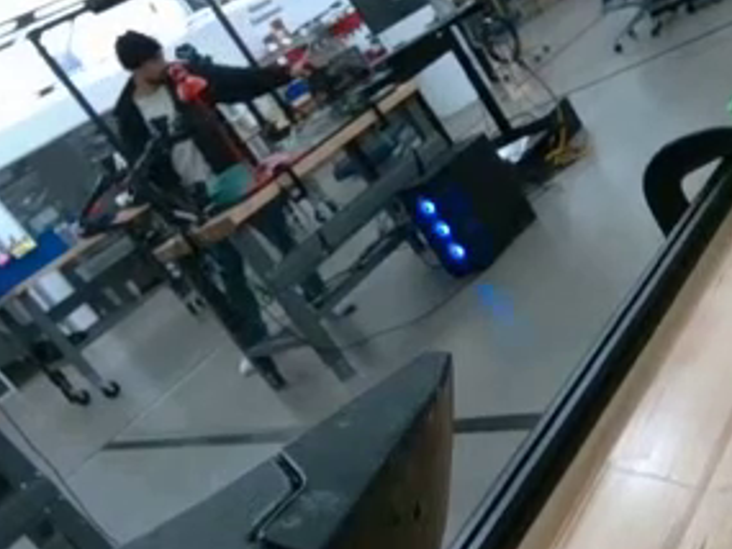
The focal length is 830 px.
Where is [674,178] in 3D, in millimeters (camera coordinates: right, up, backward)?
(263, 83, -677)

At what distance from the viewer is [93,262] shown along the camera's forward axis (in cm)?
397.5

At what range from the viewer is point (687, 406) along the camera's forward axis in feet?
1.351

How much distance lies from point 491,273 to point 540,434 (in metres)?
2.896

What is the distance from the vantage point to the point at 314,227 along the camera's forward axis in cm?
325.8

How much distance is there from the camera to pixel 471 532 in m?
0.420

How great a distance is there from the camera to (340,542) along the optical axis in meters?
0.063

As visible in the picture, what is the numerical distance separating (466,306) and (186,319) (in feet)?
5.062

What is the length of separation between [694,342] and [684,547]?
15.5 centimetres

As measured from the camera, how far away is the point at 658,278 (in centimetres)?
52.5

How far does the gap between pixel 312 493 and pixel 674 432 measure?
1.224ft

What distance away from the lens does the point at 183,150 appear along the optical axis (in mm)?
3179

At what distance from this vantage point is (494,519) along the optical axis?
418 millimetres

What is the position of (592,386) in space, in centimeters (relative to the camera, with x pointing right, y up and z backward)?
(13.1, -6.5, -47.1)

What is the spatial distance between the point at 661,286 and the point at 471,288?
2.816m

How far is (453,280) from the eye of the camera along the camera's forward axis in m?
3.521

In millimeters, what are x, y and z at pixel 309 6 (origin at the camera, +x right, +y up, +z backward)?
(-269, 1373, -4372)
